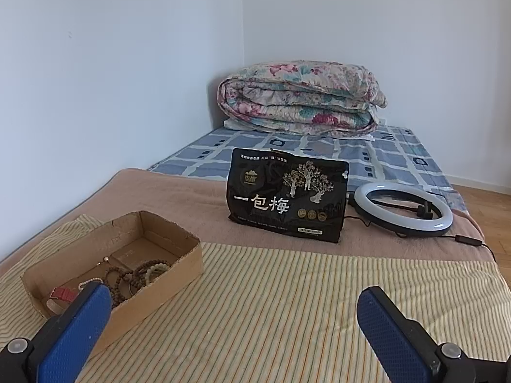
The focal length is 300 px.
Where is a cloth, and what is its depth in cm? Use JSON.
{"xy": [300, 96], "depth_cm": 121.2}
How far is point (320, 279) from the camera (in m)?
0.45
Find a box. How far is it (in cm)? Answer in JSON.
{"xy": [136, 238], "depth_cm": 54.5}
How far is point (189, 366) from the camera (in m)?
0.32
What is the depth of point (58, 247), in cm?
52.6
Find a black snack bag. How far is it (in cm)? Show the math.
Location: (281, 192)
Edge pixels: (227, 184), (345, 203)
Span in the image = sqrt((345 - 227)^2 + (203 - 184)^2) = 120 px
True span ≈ 23.4 cm
Distance from the camera = focal length * true span / span in the image = 300 * 23.4 / 120 = 58.5 cm
